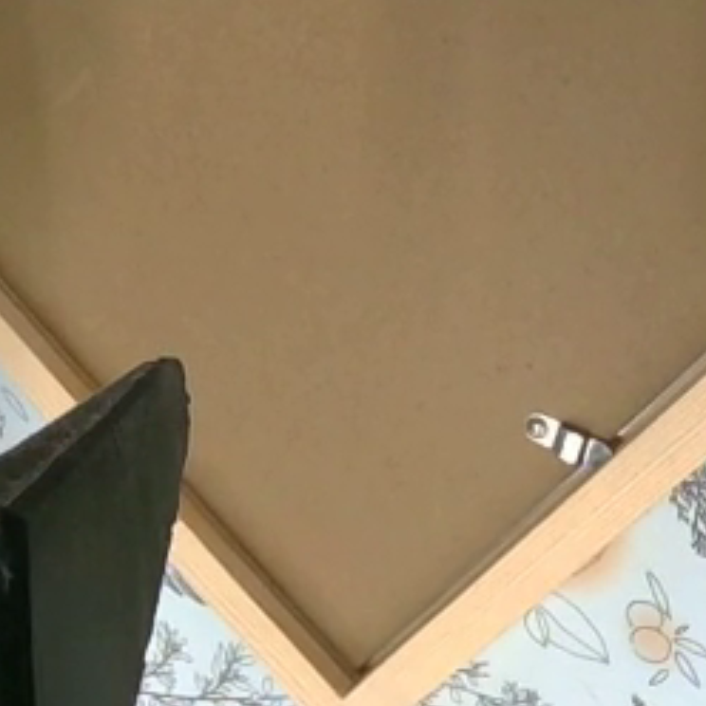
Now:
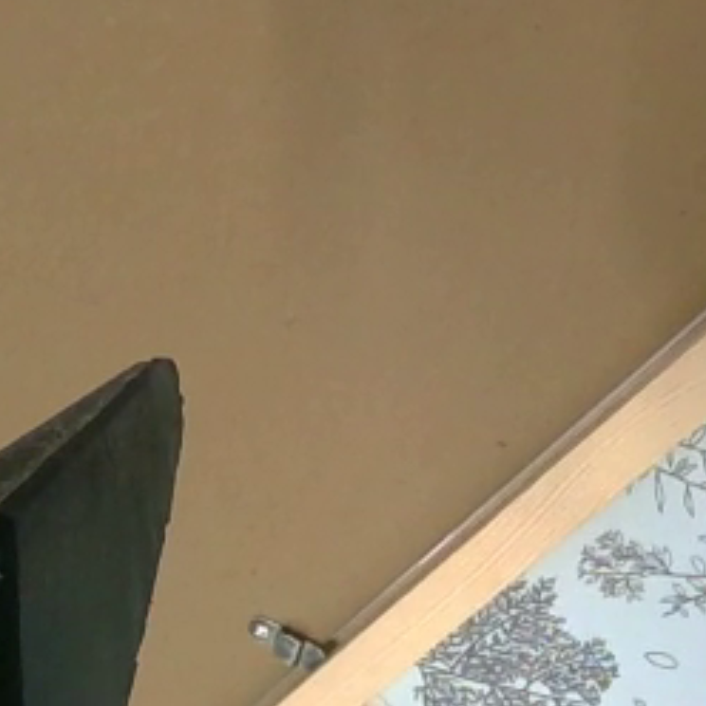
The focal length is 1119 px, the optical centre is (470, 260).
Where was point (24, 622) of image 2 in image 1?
on the gripper
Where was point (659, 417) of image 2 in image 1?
out of view
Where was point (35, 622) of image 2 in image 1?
on the gripper
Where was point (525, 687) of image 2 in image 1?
out of view
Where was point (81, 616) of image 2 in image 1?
on the gripper
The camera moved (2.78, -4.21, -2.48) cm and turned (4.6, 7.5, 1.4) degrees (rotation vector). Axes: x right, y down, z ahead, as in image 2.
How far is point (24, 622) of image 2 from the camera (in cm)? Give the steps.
In image 1: it moves with the camera, so can't triangulate
Depth by eye ~ 9.7 cm
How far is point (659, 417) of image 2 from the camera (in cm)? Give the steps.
In image 1: out of view, so can't triangulate
Depth by eye ~ 26.8 cm
